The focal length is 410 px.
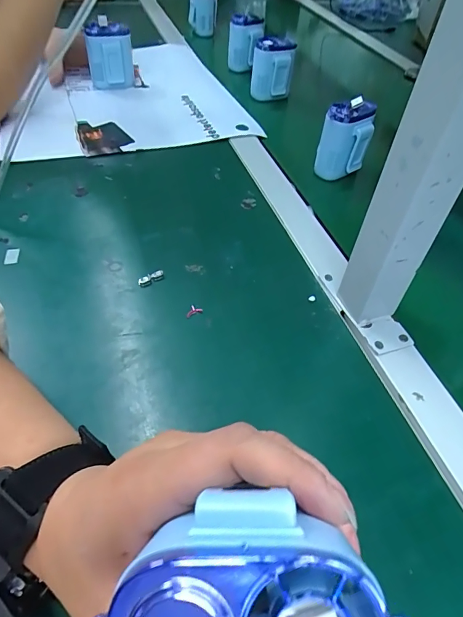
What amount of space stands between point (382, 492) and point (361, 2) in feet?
3.812

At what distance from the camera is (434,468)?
0.280 meters

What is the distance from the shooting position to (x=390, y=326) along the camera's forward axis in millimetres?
357

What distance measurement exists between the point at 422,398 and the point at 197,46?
3.042 ft

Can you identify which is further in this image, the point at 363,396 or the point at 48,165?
the point at 48,165

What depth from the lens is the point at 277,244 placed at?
0.433m

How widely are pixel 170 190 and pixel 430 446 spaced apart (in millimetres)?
360

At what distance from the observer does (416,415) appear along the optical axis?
30.7cm

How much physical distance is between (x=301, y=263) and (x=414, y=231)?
13.7 centimetres

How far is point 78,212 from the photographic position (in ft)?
1.475

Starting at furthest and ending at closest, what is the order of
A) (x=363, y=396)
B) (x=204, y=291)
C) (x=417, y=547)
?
(x=204, y=291), (x=363, y=396), (x=417, y=547)

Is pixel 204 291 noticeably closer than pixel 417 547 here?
No

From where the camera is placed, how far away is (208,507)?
0.114 metres

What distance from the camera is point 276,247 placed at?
1.411ft

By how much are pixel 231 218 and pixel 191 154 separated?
0.145 metres

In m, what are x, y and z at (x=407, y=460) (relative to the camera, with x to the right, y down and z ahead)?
(0.122, 0.106, 0.284)

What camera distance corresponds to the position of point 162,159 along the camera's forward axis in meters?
0.530

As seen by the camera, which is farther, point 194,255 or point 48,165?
point 48,165

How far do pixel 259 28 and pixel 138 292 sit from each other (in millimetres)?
600

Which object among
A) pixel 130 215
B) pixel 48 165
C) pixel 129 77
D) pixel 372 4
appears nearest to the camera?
pixel 130 215

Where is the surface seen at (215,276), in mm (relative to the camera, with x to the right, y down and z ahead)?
(-16, -30, 390)

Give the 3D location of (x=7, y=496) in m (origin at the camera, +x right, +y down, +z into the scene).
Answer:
(-0.099, 0.083, 0.180)

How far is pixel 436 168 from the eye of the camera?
0.818 feet
